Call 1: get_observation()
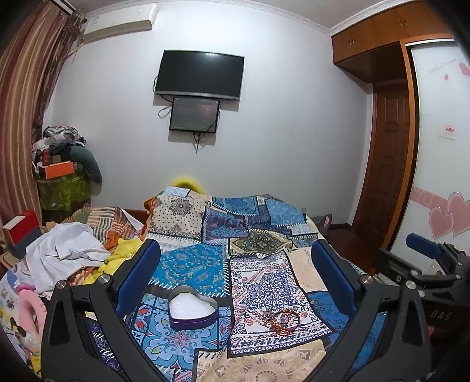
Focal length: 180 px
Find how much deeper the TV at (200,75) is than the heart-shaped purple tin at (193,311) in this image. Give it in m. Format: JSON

{"value_m": 1.02}

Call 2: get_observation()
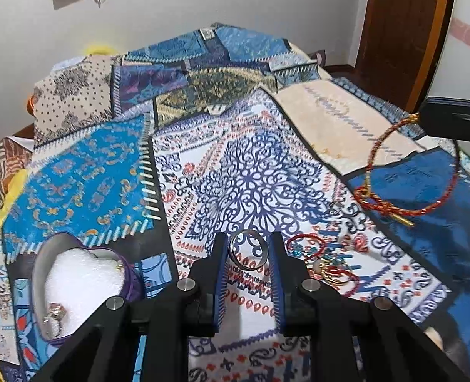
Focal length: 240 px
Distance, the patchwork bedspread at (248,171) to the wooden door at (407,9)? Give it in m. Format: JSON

{"value_m": 1.98}

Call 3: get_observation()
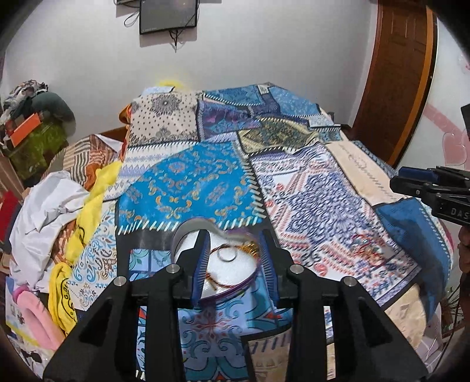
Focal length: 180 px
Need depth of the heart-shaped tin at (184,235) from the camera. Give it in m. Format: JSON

{"value_m": 0.20}

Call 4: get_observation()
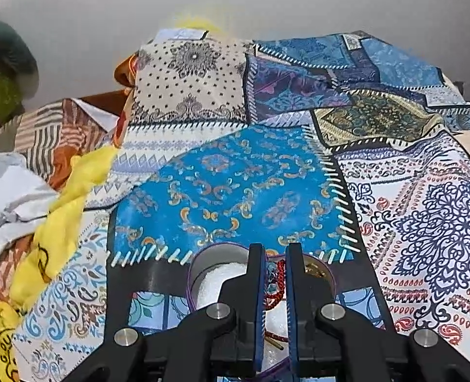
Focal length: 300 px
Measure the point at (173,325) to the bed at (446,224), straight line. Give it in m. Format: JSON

{"value_m": 0.23}

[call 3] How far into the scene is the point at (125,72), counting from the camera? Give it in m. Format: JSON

{"value_m": 0.95}

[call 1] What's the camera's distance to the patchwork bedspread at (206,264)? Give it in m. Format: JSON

{"value_m": 0.45}

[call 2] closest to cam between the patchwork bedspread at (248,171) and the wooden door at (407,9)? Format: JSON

{"value": "patchwork bedspread"}

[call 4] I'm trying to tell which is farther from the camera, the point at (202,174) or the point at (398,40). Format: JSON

{"value": "point at (398,40)"}

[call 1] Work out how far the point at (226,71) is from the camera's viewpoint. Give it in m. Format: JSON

{"value_m": 1.33}

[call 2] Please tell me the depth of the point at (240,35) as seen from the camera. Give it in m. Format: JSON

{"value_m": 0.64}

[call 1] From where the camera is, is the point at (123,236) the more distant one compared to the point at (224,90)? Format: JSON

{"value": false}

